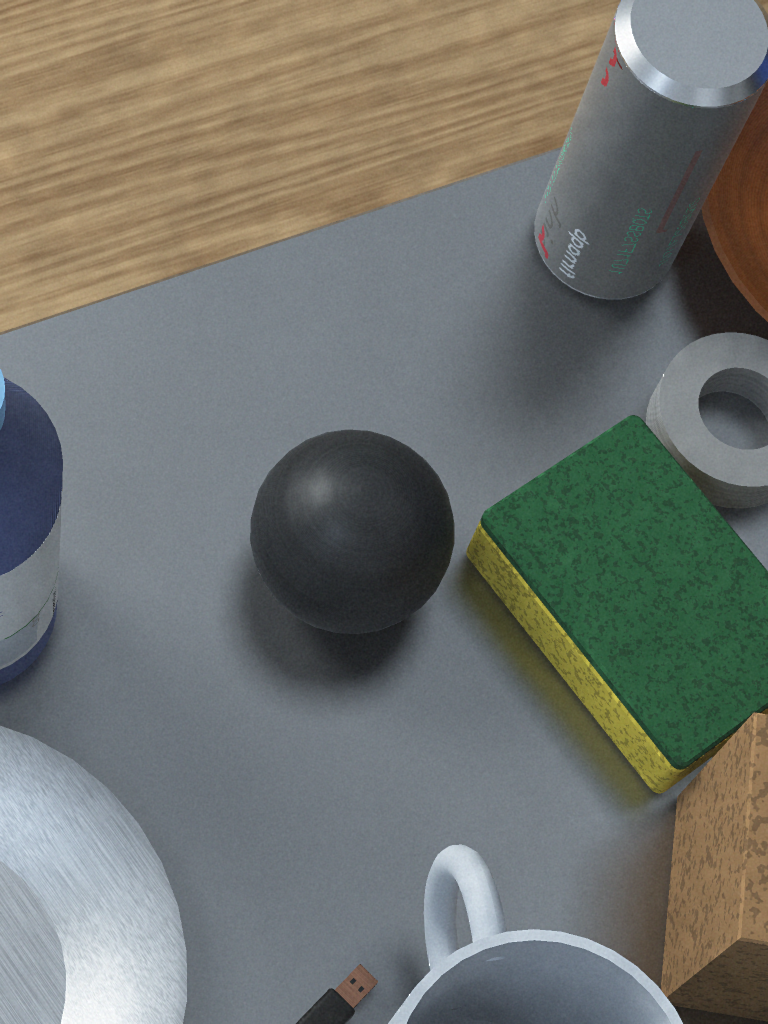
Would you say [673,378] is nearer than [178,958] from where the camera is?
No

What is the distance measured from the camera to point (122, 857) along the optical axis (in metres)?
0.719

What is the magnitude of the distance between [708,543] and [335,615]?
0.429ft

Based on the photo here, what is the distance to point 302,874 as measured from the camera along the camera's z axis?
2.428 ft

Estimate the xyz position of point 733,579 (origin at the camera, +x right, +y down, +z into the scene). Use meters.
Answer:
(0.116, 0.022, 0.766)

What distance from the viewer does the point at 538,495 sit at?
2.520ft

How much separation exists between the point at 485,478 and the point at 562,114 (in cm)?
122.1

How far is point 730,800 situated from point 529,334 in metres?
0.209

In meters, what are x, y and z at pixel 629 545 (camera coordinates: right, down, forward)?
(0.081, 0.011, 0.766)

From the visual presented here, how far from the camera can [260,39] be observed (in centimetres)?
196.1

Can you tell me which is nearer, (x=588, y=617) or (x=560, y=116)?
(x=588, y=617)

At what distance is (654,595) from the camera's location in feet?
2.493

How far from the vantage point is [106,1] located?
1.954m

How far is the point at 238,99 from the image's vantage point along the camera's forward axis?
1934 millimetres

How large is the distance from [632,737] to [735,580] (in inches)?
2.48

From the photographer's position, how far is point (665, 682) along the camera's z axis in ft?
2.454
